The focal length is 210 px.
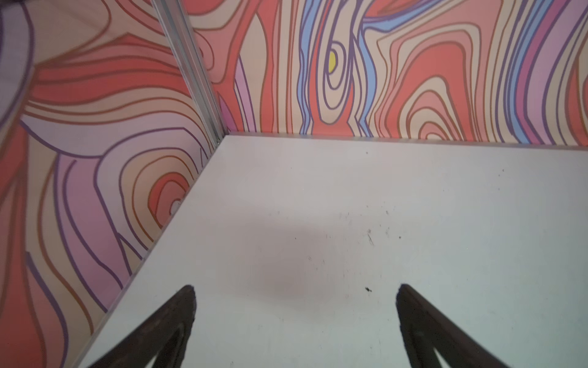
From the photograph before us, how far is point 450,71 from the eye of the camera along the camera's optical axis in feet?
1.164

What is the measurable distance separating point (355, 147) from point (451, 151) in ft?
0.564

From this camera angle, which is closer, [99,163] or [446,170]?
[99,163]

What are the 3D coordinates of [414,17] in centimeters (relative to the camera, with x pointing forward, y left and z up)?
(31.8, -18.4, 23.6)

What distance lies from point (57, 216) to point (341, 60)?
0.453 meters

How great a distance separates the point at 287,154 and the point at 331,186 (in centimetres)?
11.7

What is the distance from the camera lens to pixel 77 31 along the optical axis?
0.242m

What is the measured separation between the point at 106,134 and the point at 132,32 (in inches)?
5.94

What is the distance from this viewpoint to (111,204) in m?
0.290

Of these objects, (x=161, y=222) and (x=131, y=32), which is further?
(x=161, y=222)

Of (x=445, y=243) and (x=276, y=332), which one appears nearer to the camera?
(x=276, y=332)

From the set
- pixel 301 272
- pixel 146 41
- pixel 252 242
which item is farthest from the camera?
pixel 146 41

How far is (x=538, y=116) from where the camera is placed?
373 millimetres

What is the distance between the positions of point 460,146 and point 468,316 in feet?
0.955

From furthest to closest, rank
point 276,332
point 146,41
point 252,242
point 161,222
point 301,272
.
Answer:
point 161,222 > point 146,41 > point 252,242 > point 301,272 > point 276,332

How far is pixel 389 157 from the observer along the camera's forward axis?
387mm

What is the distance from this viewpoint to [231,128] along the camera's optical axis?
1.686 feet

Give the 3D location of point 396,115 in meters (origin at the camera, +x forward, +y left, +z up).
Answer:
(0.419, -0.205, 0.125)

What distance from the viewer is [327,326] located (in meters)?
0.222

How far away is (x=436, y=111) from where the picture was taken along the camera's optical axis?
400mm

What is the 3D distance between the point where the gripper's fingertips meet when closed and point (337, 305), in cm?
17.0

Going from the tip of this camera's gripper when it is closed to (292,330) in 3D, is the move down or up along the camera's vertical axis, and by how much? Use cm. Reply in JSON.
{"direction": "down", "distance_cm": 10.1}

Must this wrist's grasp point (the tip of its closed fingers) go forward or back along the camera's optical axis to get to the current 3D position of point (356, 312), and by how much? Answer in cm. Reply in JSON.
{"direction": "forward", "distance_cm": 13.4}

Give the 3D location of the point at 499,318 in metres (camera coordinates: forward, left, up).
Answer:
(0.214, -0.213, -0.134)

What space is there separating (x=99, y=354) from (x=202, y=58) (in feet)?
1.476

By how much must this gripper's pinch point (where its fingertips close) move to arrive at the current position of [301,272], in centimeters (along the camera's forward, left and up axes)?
(16.7, -0.8, -5.8)

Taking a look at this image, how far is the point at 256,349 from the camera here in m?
0.214
